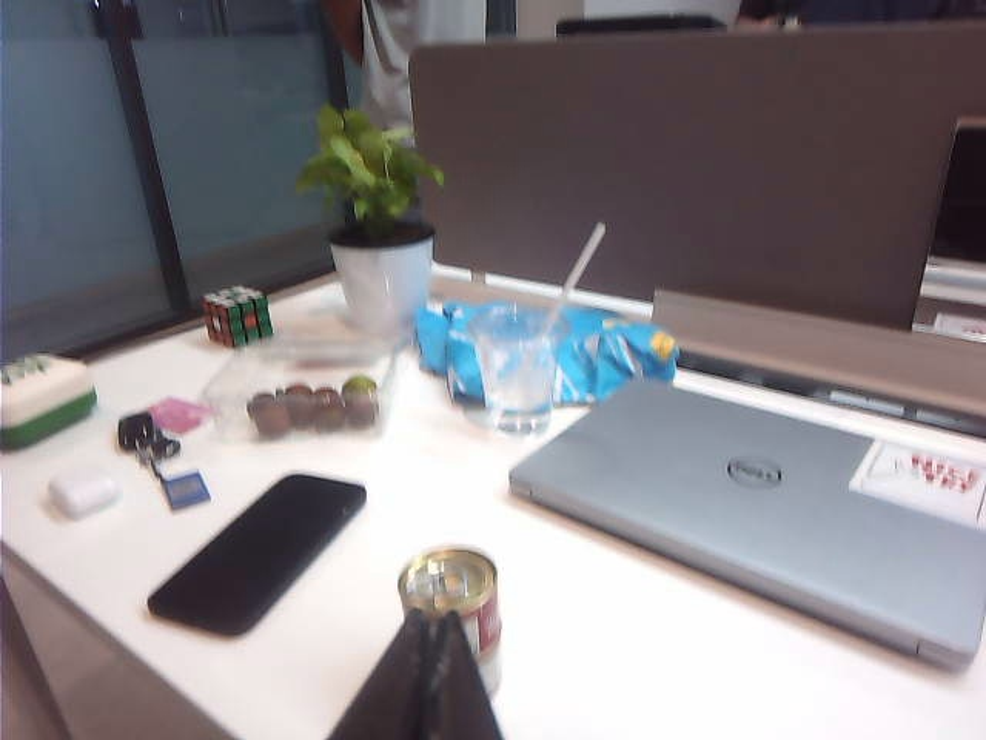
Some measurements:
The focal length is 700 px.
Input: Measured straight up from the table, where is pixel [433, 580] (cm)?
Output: 6.9 cm.
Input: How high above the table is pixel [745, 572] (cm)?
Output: 1.7 cm.
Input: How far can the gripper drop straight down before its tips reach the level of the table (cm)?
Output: 25.8 cm.
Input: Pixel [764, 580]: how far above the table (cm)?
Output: 1.7 cm.
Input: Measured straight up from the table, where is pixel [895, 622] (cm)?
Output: 2.1 cm.
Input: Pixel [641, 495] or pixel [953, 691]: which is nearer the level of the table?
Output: Pixel [953, 691].
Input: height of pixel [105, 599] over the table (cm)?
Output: 0.0 cm.
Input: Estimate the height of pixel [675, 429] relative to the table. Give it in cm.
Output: 2.0 cm.
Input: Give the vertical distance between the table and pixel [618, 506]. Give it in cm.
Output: 2.1 cm.
